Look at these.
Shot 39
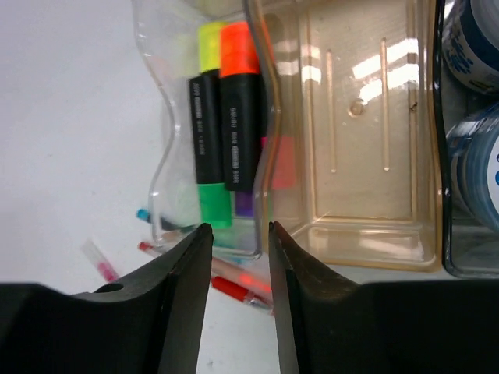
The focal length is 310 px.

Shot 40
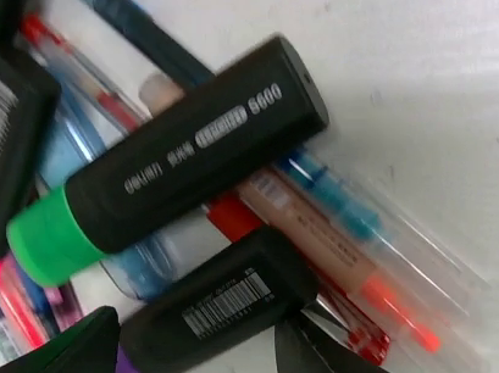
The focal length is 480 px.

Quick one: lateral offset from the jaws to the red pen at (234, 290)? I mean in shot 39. Around 0.8 centimeters to the left.
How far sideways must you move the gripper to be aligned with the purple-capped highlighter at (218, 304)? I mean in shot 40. 0.6 centimeters to the right to line up with the purple-capped highlighter at (218, 304).
